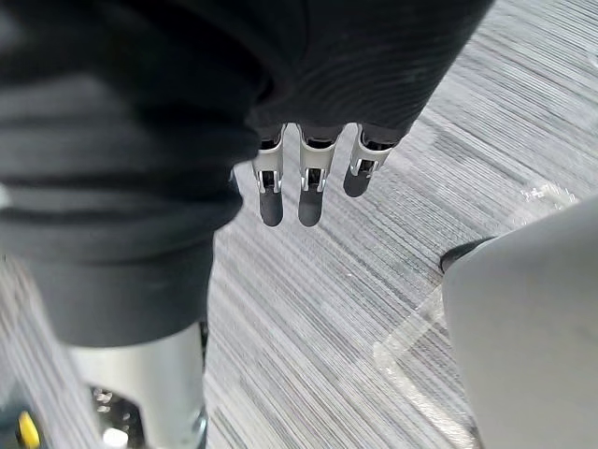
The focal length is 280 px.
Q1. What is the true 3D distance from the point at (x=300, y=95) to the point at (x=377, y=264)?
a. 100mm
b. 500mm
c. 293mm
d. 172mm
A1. b

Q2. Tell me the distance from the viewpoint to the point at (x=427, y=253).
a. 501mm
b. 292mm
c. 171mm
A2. a

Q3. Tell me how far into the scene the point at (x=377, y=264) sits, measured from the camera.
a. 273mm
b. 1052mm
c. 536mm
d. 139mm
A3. c

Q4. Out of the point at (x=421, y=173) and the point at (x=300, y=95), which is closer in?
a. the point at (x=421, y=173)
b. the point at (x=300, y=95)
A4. b

